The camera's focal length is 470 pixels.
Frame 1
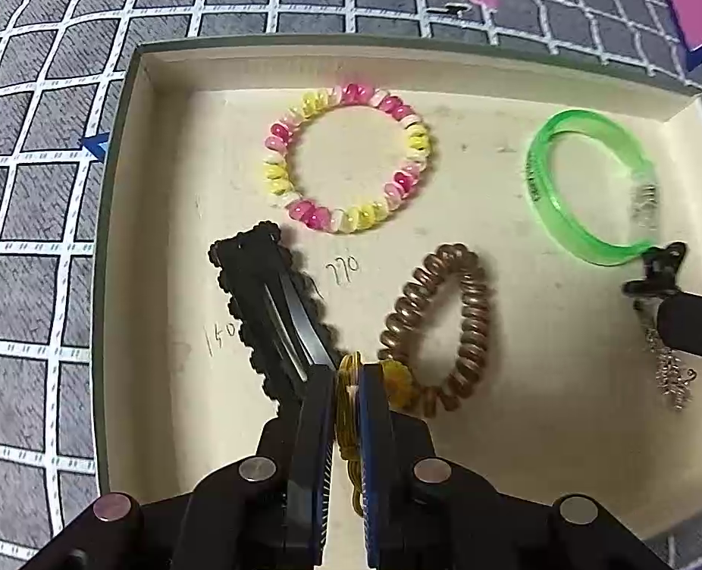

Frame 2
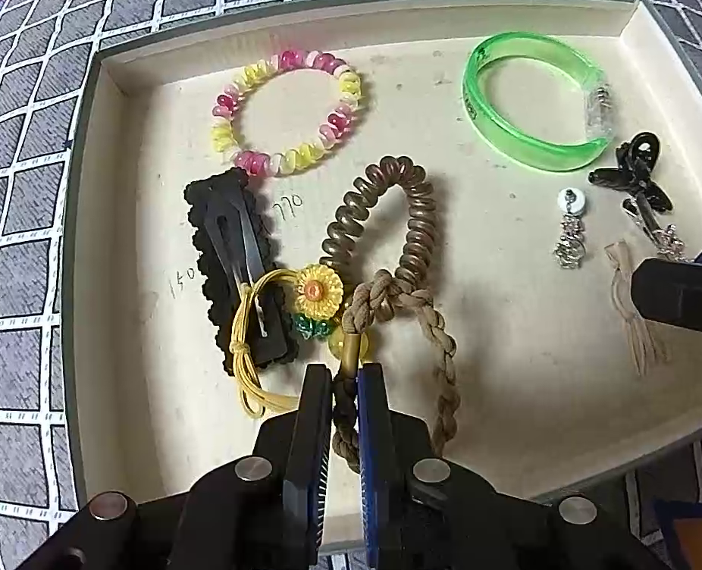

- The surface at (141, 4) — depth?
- It's about 9.1 inches away.
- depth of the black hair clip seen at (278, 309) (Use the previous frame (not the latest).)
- About 6.3 inches from the camera.
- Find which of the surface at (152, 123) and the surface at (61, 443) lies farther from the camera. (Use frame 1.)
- Farther: the surface at (152, 123)
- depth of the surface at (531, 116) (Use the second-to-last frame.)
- Around 8.2 inches.
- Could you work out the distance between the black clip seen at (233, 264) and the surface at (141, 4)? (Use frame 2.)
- 7.7 inches or so.
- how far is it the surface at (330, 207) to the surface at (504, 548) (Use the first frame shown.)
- Around 5.6 inches, point to point.
